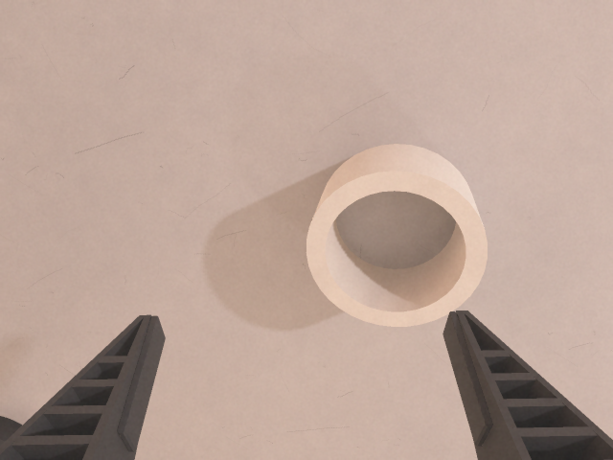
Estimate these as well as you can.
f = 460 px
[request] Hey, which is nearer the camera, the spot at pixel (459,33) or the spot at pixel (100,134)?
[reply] The spot at pixel (459,33) is the nearer one.
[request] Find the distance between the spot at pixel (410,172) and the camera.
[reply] Close to 0.230 m.
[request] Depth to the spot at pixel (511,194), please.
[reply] Maybe 0.274 m.
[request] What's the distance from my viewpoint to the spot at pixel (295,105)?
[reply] The spot at pixel (295,105) sits about 0.274 m away.
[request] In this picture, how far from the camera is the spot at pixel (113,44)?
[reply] Estimated at 0.277 m.
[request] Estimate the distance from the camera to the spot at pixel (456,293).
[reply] Depth: 0.256 m.
